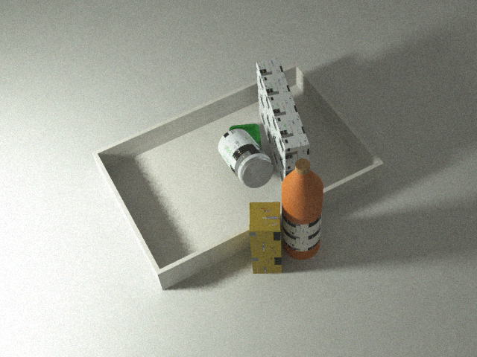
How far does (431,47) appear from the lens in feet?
6.584

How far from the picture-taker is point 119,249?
66.08 inches

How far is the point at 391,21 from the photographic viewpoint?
2080 mm

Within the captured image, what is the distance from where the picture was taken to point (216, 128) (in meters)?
1.878

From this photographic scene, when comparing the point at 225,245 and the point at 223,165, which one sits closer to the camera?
the point at 225,245

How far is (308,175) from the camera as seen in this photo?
4.652ft

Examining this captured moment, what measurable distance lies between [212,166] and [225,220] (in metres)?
0.171

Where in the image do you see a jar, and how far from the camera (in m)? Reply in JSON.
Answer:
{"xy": [245, 158], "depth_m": 1.638}

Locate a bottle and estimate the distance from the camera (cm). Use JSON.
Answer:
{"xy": [301, 211], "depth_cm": 146.5}

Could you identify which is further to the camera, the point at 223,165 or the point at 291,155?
the point at 223,165

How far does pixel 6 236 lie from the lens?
5.648 feet

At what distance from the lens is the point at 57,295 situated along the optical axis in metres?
1.616

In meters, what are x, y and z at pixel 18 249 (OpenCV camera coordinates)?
(-0.532, 0.172, 1.697)

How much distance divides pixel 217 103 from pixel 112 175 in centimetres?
33.2

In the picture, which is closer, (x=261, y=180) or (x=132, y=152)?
(x=261, y=180)

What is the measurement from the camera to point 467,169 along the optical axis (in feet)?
5.742

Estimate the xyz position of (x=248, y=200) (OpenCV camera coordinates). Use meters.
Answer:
(0.025, 0.054, 1.734)

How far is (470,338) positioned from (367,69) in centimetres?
81.6

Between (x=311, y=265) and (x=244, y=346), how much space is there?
0.251 metres
